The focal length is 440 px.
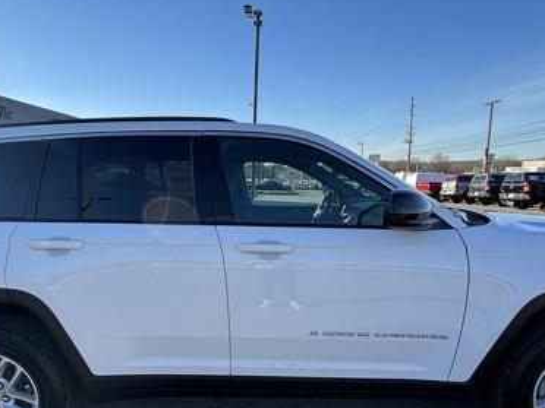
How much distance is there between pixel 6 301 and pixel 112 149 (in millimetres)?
1016

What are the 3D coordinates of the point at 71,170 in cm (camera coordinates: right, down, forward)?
(-113, -18, 249)

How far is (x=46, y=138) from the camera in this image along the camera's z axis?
2.54 metres

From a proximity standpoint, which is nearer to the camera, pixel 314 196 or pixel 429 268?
pixel 429 268

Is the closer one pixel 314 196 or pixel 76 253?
pixel 76 253

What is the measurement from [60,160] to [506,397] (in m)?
2.83

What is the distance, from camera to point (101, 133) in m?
2.56

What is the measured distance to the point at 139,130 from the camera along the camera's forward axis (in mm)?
2583

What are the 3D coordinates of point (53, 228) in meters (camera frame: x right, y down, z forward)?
(-1.18, 0.14, 2.35)

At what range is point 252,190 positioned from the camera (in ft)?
8.81

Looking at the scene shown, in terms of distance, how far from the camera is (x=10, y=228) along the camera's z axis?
2.36 meters

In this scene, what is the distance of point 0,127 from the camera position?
2.64m

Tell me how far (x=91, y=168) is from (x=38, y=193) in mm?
316

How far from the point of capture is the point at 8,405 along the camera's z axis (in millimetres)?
2384

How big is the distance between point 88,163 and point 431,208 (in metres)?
1.91

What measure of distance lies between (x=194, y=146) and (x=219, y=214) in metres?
0.43

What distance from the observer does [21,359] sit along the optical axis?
7.62 feet

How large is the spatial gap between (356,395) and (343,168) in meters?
1.29

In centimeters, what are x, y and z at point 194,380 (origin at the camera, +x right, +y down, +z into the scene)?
(-45, 101, 239)

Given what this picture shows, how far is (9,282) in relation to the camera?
2.30 meters
